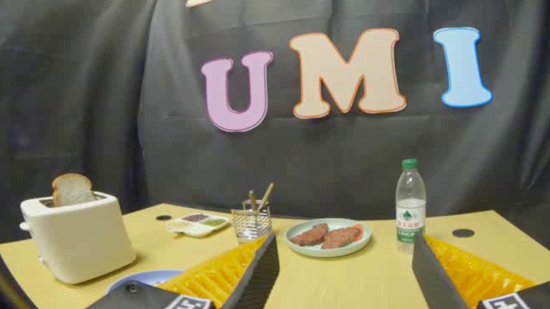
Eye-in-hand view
Prompt: What is the depth value of the spot at (202, 40)?
Response: 1078 mm

Prompt: how far away is the spot at (339, 291) from the camera in this shot
Response: 420 mm

Prompt: distance from camera to the spot at (447, 184)?
Response: 733 mm

Prompt: I'd like the distance from the camera to the spot at (253, 152).
Response: 1003 mm

Prompt: Camera-to-spot at (381, 237) range?
Response: 627 mm

